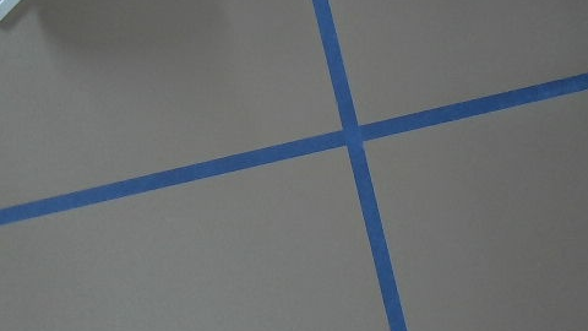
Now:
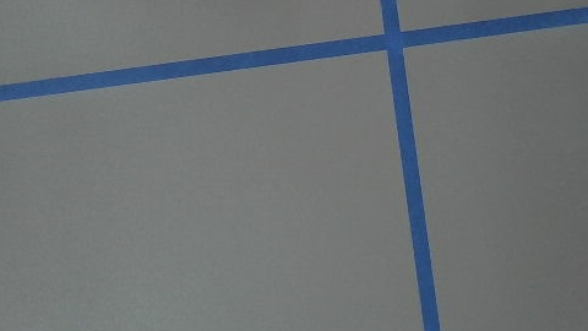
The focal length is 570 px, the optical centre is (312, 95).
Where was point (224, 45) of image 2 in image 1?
[183, 157]
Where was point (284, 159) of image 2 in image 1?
[254, 267]
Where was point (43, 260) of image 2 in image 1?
out of view
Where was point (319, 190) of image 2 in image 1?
[292, 295]
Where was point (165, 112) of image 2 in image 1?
[130, 229]
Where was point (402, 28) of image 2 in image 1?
[360, 122]
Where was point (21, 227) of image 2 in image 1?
out of view
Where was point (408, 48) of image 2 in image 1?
[368, 141]
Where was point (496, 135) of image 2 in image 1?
[466, 222]
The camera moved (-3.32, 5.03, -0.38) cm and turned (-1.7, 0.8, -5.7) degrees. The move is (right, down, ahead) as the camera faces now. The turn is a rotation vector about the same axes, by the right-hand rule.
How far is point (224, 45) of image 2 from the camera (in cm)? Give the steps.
Match in image 1: (183, 157)
Lens distortion: small
With the camera's turn undone = (183, 157) rotated by (1.7, -0.8, 5.7) degrees = (170, 127)
Parallax in y = 127 − 45 = 82 px
Pixels from centre = 127 − 95 = 32 px
Depth = (focal length × move down − pixels from centre × move ahead) / parallax = (570 × 5.03 − 32 × (-0.38)) / 82 = (2867.1 − (-12.16)) / 82 = 2879.26 / 82 = 35.1 cm
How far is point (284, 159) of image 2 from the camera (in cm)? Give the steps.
Match in image 1: (254, 267)
Lens distortion: small
With the camera's turn undone = (254, 267) rotated by (1.7, -0.8, 5.7) degrees = (231, 242)
Parallax in y = 242 − 159 = 83 px
Pixels from centre = 242 − 95 = 147 px
Depth = (focal length × move down − pixels from centre × move ahead) / parallax = (570 × 5.03 − 147 × (-0.38)) / 83 = (2867.1 − (-55.86)) / 83 = 2922.96 / 83 = 35.2 cm
